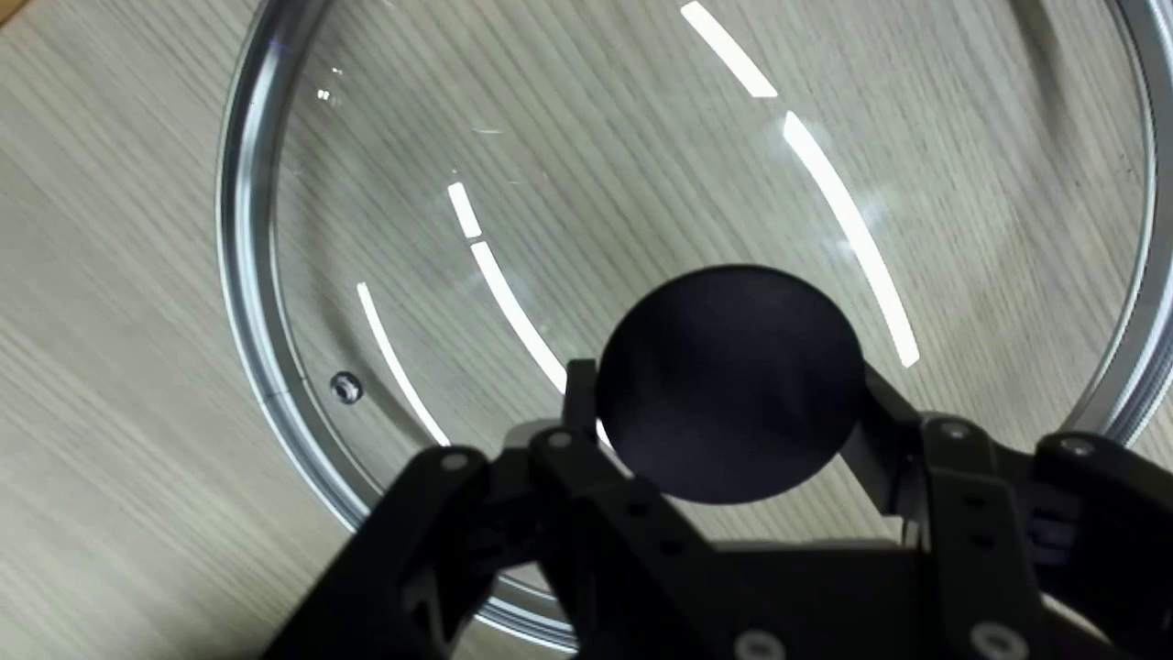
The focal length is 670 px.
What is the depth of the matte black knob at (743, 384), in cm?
14.6
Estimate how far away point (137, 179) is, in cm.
21.4
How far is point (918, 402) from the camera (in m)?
0.254
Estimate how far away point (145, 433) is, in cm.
25.3
